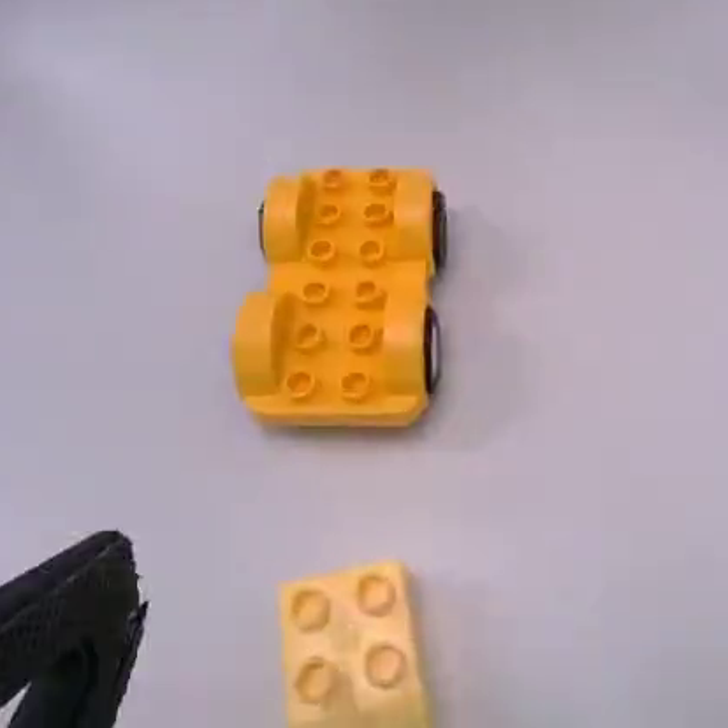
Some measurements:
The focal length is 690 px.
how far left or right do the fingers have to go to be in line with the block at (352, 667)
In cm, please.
It comes to 2.7 centimeters left.
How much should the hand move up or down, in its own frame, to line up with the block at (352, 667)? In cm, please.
You'd move 7.3 centimeters down.
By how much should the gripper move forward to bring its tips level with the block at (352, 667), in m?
The block at (352, 667) is 0.039 meters ahead.
